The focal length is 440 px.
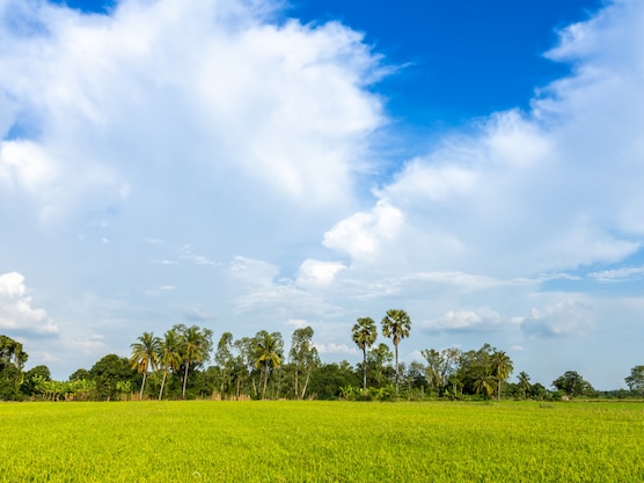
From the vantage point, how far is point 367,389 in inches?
2538

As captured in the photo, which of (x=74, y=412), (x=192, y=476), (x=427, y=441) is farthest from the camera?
(x=74, y=412)

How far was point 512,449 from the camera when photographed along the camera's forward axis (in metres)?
12.3

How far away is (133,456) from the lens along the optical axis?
11634 millimetres

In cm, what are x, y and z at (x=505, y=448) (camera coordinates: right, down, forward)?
(531, 600, 1252)

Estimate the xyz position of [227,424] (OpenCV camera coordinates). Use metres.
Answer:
(-4.56, 8.90, 21.48)

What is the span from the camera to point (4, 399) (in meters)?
63.8

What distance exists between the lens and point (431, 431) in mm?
17187

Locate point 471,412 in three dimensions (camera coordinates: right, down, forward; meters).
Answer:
(10.52, 12.04, 30.44)

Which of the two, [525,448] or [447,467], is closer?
[447,467]

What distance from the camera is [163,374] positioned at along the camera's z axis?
73670 mm

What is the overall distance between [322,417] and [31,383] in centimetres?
6481

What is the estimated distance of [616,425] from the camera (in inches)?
762

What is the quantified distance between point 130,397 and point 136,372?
5.03m

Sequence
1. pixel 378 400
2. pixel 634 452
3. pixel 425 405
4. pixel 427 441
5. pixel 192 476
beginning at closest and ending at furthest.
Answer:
pixel 192 476
pixel 634 452
pixel 427 441
pixel 425 405
pixel 378 400

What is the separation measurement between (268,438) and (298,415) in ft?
43.5

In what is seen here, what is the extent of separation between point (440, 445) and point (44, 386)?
75740 mm

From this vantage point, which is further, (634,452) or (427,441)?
(427,441)

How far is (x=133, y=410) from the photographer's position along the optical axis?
34.3 meters

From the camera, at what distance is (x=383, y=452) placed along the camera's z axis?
11.8m

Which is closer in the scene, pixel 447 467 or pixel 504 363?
pixel 447 467

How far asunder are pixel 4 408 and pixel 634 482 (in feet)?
162

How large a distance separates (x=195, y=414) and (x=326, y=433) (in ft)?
52.1
